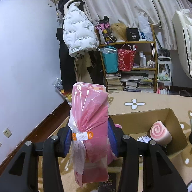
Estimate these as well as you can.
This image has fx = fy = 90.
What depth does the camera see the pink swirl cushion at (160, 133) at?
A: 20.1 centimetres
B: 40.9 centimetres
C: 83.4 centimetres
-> A
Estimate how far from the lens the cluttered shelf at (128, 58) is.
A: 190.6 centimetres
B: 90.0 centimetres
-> B
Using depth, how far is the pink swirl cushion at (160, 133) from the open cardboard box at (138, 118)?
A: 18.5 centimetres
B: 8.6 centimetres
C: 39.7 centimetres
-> B
